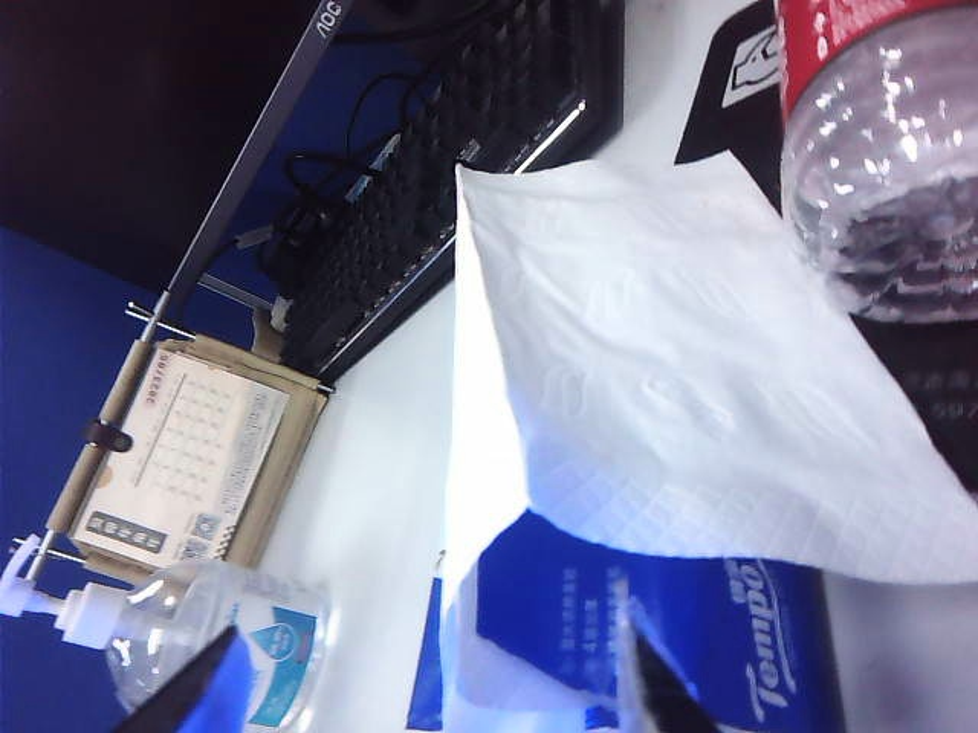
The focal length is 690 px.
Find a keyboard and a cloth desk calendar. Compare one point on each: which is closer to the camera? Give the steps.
Keyboard: at (527, 95), depth ≈ 35.6 cm
Cloth desk calendar: at (219, 420), depth ≈ 57.1 cm
Comparison: 35.6 < 57.1
Answer: keyboard
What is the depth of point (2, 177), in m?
0.523
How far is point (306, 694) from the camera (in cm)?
38.3
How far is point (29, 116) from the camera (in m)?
0.485
